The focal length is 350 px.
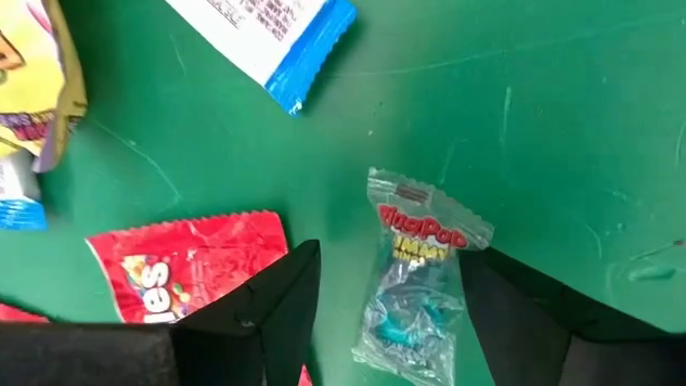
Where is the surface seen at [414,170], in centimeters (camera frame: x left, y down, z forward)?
(-2.2, -0.7, 10.8)

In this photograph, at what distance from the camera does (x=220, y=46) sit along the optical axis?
10.1 cm

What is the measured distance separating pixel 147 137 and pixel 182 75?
0.026m

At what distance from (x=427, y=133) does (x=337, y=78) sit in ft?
0.103

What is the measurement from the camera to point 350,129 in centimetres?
10.9

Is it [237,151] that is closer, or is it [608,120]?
[608,120]

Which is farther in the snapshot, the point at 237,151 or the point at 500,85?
the point at 237,151

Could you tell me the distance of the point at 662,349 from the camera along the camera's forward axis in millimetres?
42

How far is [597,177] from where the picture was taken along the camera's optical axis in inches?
3.85

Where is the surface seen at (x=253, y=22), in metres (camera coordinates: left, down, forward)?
(0.025, -0.047, 0.098)

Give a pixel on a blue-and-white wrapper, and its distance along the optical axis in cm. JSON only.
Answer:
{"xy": [267, 28], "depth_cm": 9.8}

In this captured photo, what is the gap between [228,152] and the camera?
119 mm

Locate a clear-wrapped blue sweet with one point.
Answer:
(416, 282)

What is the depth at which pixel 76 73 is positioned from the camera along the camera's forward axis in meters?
0.111

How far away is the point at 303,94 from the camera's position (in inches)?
4.04

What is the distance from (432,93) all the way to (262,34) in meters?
0.051

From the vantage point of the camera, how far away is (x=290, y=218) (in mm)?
121

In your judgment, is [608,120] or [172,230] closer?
[608,120]

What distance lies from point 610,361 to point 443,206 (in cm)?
5.7

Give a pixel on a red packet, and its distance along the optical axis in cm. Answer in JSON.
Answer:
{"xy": [186, 268], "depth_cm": 12.7}
